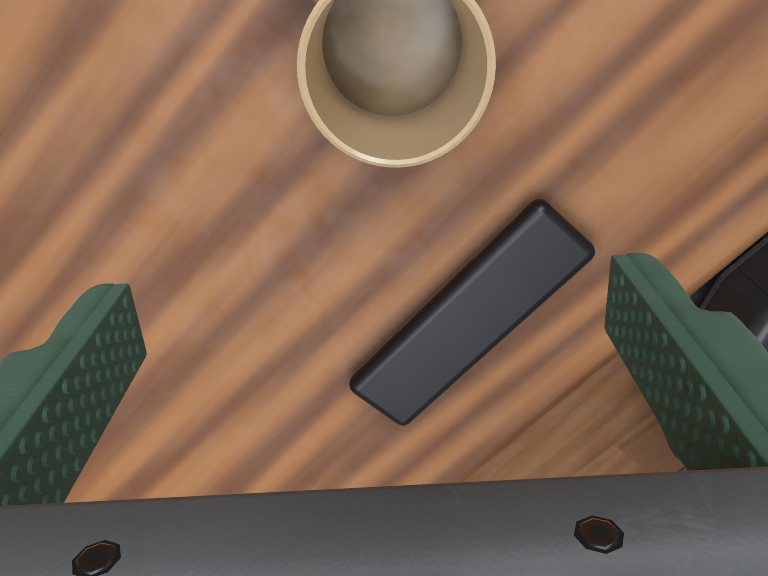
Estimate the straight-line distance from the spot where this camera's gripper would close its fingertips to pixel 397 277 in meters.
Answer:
0.327

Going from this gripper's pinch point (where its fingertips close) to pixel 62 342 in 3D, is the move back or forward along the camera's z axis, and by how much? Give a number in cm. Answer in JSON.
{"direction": "back", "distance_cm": 2.8}

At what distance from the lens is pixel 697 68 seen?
0.427m

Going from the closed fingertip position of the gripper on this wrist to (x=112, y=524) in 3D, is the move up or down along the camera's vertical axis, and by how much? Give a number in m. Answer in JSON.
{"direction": "down", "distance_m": 0.021}

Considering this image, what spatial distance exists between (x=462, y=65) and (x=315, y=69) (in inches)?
3.57

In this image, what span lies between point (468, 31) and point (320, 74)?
8.5 cm

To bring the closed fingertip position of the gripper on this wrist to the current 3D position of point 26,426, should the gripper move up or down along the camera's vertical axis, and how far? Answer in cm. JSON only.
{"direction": "down", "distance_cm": 1.9}

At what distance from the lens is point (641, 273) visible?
14.8cm

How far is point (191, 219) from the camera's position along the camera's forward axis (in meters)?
0.468

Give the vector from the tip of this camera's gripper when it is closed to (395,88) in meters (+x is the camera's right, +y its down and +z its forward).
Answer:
(0.010, -0.127, 0.261)

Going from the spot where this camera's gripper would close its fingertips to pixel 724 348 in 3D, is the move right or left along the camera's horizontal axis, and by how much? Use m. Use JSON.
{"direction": "right", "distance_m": 0.062}

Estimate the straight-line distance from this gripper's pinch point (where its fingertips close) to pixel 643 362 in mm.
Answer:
62

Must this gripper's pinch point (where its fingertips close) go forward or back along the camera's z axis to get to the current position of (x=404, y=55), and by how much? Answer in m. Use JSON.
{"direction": "forward", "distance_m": 0.252}

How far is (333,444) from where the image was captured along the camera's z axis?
55.7 cm

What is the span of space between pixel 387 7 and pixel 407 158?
0.110 meters

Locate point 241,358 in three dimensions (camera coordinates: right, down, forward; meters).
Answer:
(-0.107, 0.053, 0.519)

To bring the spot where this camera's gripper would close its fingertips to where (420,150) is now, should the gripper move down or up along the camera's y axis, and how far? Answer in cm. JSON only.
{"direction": "up", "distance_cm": 7.6}

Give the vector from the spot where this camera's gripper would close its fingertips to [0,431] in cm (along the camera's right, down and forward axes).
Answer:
(-5.9, 1.9, -5.2)

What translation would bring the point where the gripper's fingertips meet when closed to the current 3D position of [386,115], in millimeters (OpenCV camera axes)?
(5, -112, 268)

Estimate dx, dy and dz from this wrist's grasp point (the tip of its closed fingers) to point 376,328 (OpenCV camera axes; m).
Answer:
(-0.003, 0.026, 0.345)
